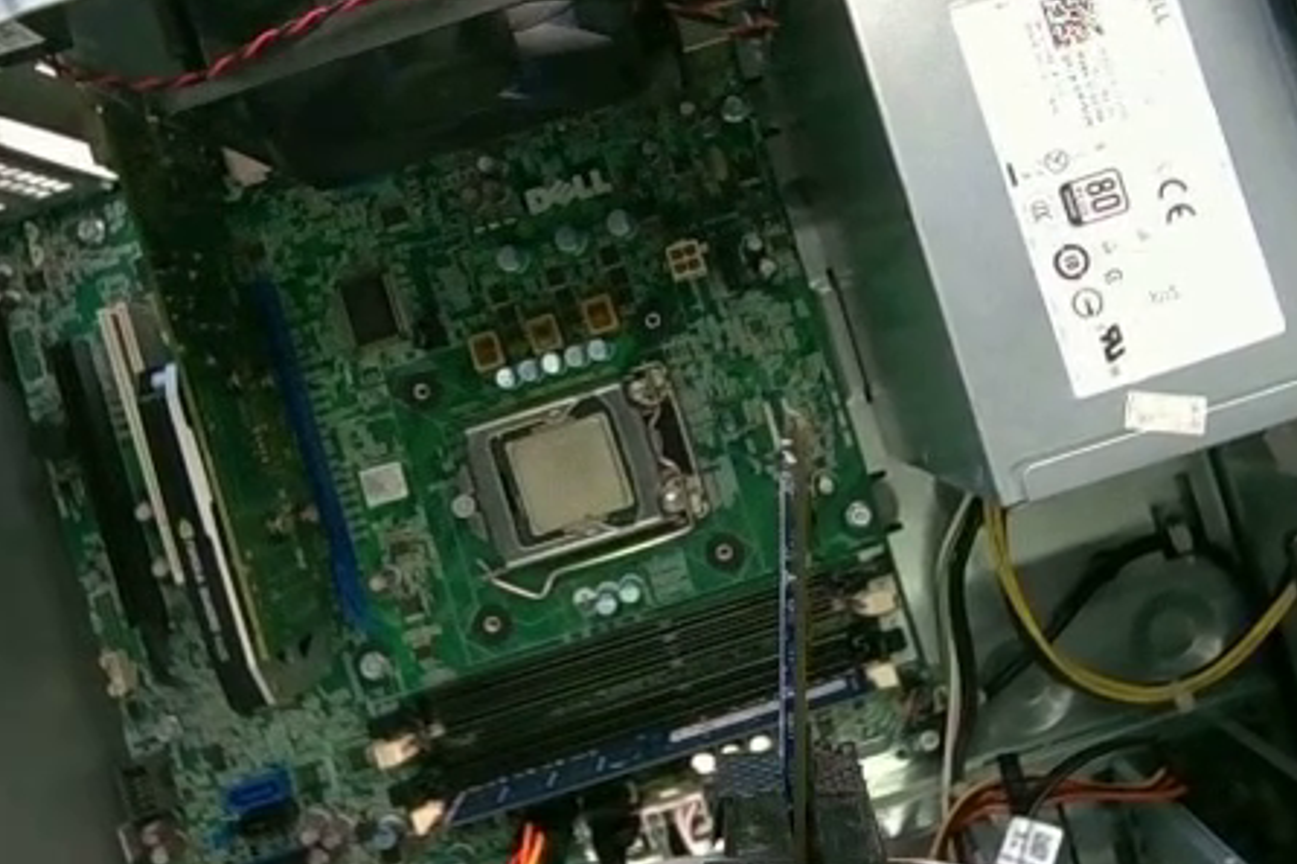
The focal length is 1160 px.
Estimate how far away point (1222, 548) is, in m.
0.366
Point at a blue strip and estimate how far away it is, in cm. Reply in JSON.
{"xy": [341, 554], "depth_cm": 34.5}
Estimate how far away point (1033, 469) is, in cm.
21.6
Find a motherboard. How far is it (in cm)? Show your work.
Position in the image: (414, 440)
Edges: (78, 570), (835, 384)
Apparent span = √((835 − 78)² + (570 − 384)²) = 780 px
True span ≈ 24.1 cm
Distance from the camera = focal length × true span / apparent span = 1160 × 24.1 / 780 = 35.8 cm
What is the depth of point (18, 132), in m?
0.295
